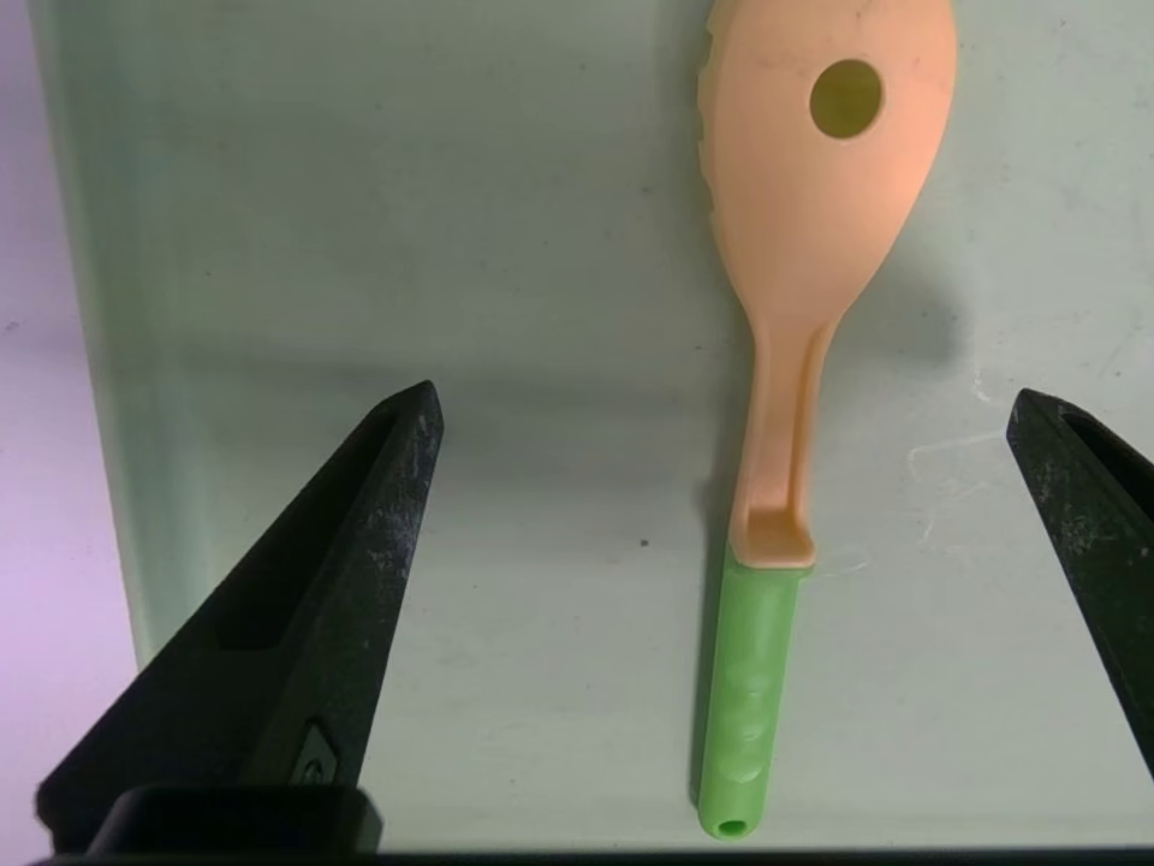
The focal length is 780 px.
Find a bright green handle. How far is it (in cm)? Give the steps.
Location: (756, 609)
Edges: (711, 691), (778, 705)
Size in the image = √((778 − 711)² + (705 − 691)²) = 68 px
True size ≈ 1.4 cm
Distance from the camera = focal length × true size / size in the image = 780 × 1.4 / 68 = 16.1 cm
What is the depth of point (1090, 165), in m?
0.130
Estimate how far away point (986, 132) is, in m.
0.127
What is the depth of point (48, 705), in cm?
15.3
